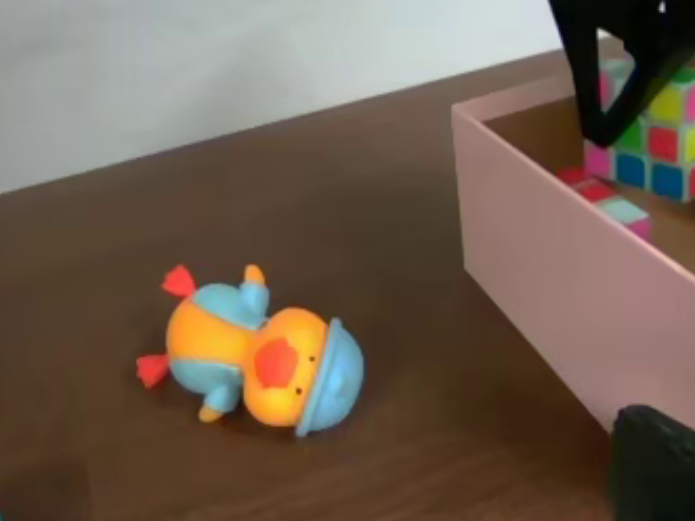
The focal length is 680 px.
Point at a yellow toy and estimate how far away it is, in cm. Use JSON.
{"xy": [280, 362], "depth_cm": 29.1}
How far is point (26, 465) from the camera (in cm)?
32.8
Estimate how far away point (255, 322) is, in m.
0.317
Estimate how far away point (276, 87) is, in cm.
61.5
